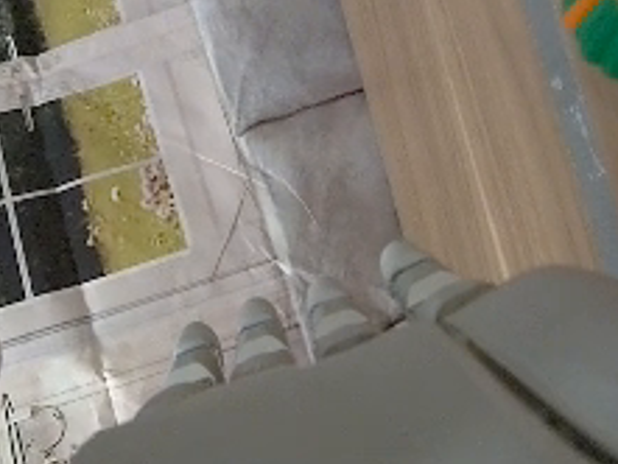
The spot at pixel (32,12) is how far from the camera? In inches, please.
19.3
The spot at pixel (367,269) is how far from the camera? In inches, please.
19.8
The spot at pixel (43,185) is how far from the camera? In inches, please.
18.1
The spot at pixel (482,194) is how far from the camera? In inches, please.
13.9
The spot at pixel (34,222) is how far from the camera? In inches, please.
17.7
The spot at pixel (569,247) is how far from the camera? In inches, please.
11.2
